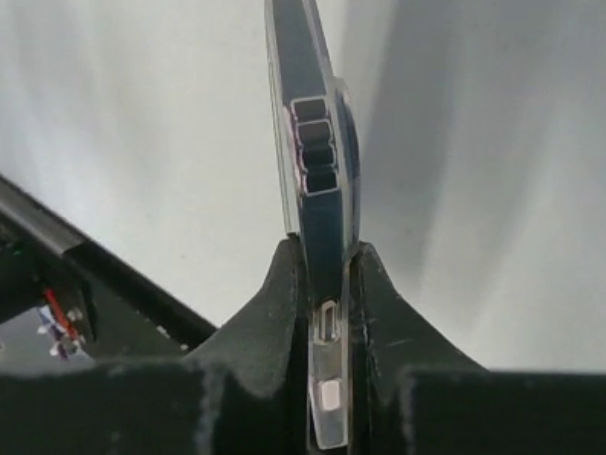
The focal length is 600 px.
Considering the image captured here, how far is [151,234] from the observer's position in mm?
407

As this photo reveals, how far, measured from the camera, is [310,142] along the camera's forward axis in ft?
0.375

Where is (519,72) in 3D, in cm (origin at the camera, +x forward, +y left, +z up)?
(17.9, -6.7, 4.8)

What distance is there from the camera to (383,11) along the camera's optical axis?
20.4cm

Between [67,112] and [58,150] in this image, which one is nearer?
[67,112]

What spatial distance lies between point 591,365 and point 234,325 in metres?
0.160

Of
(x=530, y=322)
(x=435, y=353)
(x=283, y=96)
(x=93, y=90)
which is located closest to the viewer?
(x=435, y=353)

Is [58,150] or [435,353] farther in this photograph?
[58,150]

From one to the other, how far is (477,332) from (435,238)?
0.041m

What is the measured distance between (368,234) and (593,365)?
10.0cm

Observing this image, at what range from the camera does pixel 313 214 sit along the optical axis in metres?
0.117

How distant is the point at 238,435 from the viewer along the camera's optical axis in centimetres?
3.9

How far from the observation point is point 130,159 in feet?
1.262

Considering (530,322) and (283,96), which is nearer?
(283,96)

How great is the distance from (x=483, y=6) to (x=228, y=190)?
0.178 metres

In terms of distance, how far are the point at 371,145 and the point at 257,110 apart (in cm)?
6.7

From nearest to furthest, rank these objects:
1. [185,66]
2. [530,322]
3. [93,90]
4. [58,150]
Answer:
1. [530,322]
2. [185,66]
3. [93,90]
4. [58,150]

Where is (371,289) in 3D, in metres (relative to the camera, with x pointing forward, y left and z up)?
(0.108, -0.012, -0.011)

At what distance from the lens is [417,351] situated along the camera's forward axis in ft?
0.267

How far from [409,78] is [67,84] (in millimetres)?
280

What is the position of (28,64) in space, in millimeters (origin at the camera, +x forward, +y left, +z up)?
(436, 199, 118)

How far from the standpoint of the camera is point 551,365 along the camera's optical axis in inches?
8.55

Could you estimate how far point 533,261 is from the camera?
204mm
